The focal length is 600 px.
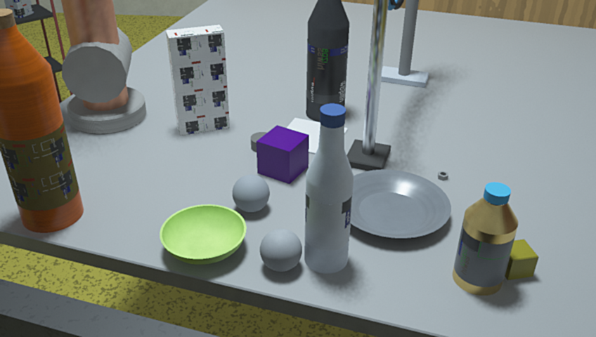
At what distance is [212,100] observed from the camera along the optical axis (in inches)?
42.80

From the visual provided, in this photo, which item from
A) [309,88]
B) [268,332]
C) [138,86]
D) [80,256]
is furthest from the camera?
[268,332]

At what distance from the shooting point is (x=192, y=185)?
971 millimetres

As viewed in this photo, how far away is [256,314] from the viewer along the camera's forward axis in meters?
1.79

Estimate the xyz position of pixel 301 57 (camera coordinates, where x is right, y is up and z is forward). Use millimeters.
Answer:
(7, 262, 1417)

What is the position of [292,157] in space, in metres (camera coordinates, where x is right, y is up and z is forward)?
(-0.010, 0.017, 0.955)

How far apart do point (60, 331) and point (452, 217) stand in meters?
0.71

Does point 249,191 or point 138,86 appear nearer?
point 249,191

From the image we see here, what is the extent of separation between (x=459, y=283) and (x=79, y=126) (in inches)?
28.63

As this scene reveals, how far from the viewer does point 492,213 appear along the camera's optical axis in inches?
28.22

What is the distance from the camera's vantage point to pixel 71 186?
33.90 inches

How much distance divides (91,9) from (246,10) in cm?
74.7

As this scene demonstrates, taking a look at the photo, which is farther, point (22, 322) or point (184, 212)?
point (184, 212)

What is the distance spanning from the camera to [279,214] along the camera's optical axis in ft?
2.98

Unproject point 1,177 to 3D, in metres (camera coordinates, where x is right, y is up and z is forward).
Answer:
(-0.486, -0.016, 0.984)

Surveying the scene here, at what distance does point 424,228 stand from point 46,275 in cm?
147.0

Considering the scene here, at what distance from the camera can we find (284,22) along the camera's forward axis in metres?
1.62

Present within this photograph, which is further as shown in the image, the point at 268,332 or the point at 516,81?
the point at 268,332

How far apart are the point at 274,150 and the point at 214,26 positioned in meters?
0.26

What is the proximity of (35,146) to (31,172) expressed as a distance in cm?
4.1

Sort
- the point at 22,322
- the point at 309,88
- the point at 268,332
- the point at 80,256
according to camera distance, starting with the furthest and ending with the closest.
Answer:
the point at 268,332, the point at 309,88, the point at 80,256, the point at 22,322

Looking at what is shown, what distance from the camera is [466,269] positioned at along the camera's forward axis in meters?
0.76

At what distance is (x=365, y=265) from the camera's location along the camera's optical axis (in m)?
0.82
